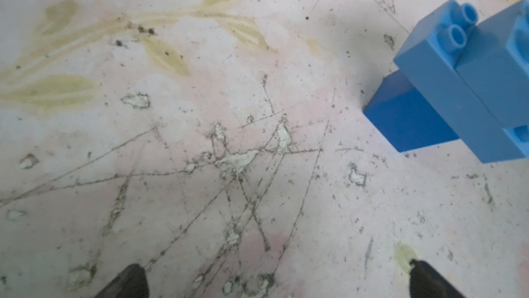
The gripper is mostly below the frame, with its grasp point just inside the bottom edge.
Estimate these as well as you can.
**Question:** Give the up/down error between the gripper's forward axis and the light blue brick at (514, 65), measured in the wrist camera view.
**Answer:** It's 5.7 centimeters up.

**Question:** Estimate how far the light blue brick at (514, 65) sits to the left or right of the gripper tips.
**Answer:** 8.2 centimeters right to line up with the light blue brick at (514, 65).

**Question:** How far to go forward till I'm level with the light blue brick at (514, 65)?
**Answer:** Roughly 3.4 centimeters ahead of the tips.

